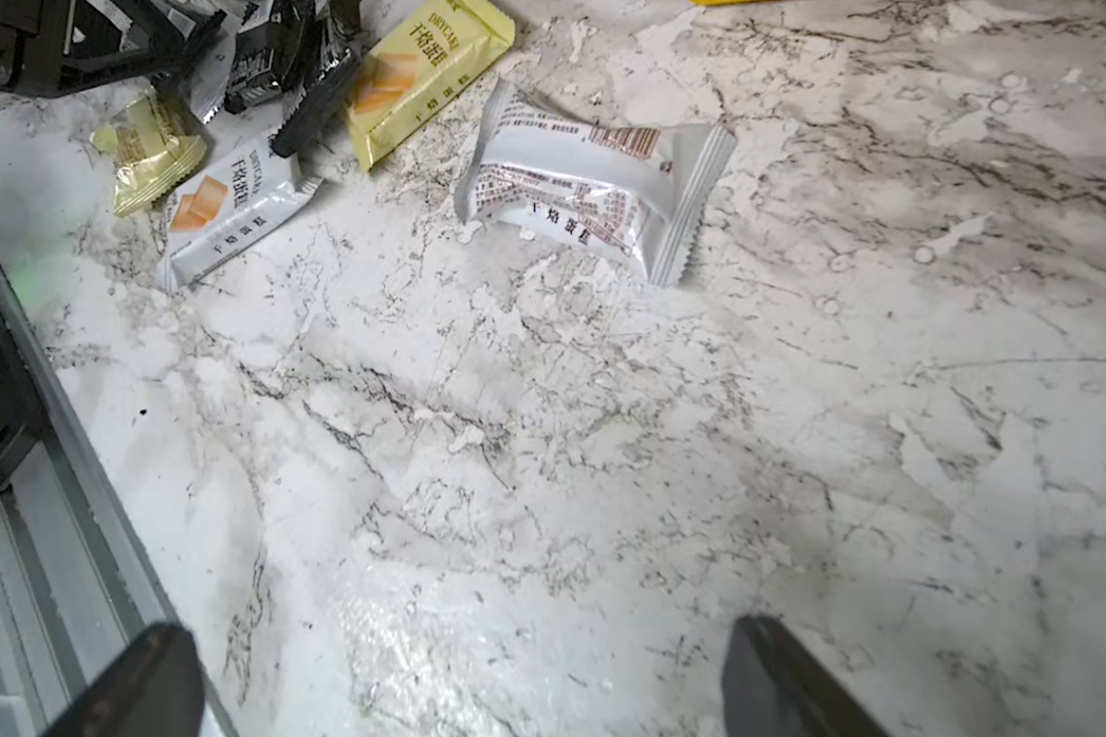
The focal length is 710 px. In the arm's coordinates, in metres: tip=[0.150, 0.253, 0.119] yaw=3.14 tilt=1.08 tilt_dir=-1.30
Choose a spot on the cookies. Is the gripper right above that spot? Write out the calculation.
Cookies: pixel (425, 70)
Where the gripper would land: (657, 700)
Error right in the image ~ -0.063 m
Error up in the image ~ 0.216 m
Image right, in the arm's axes = (cos(yaw), sin(yaw)) = (cos(3.14), sin(3.14)) = (-1.000, 0.002)
Image up, in the arm's axes = (-sin(yaw), cos(yaw)) = (-0.002, -1.000)
Move = error right * image right + error up * image up = -0.063 * (-1.000, 0.002) + 0.216 * (-0.002, -1.000) = (0.063, -0.216) m
New position = tip + move = (0.150, 0.253) + (0.063, -0.216) = (0.213, 0.037) m
Distance to move = sqrt(0.063**2 + (-0.216)**2) = 0.225 m
Lined up (within 0.02 m)? 0.225 >= 0.02, so no
